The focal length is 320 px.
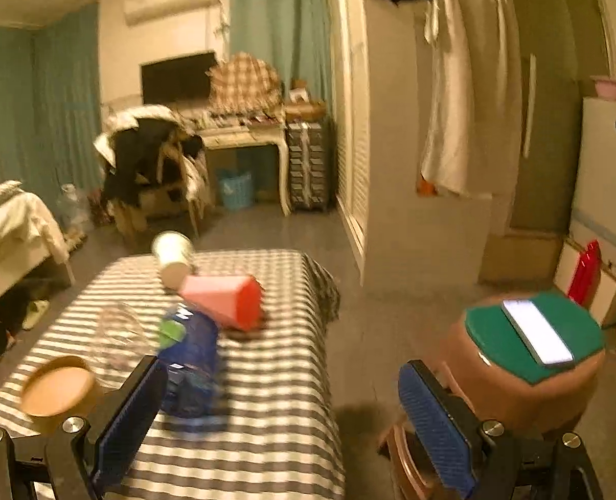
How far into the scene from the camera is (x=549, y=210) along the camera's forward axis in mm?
1281

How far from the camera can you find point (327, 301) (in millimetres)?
653

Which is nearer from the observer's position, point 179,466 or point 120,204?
point 179,466

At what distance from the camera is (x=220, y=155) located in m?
2.59

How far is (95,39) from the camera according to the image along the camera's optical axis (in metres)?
2.12

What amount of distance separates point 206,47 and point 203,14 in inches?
13.99

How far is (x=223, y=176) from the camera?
98.87 inches

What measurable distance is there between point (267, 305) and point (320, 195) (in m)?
2.03

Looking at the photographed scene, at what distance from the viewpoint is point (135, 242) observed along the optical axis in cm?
198.5

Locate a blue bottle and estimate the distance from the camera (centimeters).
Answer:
[190, 365], 23.1 centimeters

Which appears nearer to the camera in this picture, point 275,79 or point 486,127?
point 486,127

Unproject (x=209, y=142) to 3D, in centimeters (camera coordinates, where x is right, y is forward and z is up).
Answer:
(-71.1, 216.4, 81.0)

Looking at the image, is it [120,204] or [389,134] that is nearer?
[389,134]

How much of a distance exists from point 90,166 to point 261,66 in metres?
2.04

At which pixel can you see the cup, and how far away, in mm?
[57,396], 158 mm

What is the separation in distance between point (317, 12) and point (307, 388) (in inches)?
111.16

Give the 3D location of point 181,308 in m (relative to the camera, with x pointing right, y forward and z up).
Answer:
(-0.128, 0.299, -0.059)

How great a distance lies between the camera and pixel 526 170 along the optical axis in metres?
1.21

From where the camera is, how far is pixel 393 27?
95.9 cm
